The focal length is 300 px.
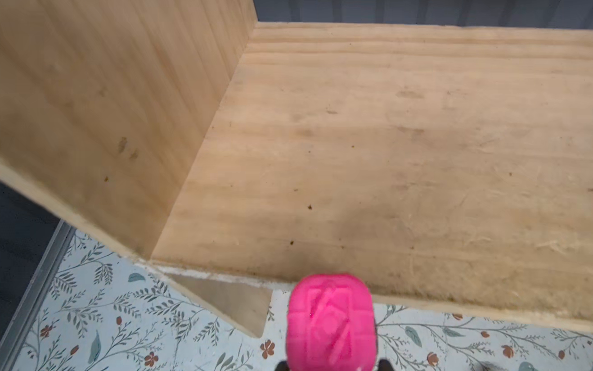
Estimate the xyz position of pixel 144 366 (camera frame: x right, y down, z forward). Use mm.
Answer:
(-162, 184, 339)

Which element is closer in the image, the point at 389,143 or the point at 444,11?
the point at 389,143

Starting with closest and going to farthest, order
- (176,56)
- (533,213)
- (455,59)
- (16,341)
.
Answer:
(533,213) → (176,56) → (455,59) → (16,341)

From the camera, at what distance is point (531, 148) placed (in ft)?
0.513

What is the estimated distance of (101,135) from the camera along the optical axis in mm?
131

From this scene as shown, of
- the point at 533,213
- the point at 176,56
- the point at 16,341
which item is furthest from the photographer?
the point at 16,341

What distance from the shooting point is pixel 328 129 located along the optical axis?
188mm

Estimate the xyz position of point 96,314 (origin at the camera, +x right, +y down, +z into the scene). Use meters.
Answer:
(-0.234, 0.145, 0.382)

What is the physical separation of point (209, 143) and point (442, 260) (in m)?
0.147

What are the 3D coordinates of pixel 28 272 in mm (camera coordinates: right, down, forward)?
(-374, 117, 471)

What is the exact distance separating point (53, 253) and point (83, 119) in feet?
1.458

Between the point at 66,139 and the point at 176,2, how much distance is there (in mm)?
90

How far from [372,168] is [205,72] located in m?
0.115

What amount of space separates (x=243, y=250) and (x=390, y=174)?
0.086 metres

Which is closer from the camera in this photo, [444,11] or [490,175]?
[490,175]

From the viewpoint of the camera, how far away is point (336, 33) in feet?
0.789

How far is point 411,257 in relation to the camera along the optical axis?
0.136 m

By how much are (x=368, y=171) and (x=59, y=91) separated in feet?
0.434

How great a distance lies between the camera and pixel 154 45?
0.509ft

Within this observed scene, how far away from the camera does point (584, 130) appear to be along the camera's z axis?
15.7cm

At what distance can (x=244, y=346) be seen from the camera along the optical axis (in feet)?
1.083

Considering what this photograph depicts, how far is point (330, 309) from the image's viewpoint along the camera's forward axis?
0.082 m

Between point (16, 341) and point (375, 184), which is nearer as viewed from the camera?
point (375, 184)
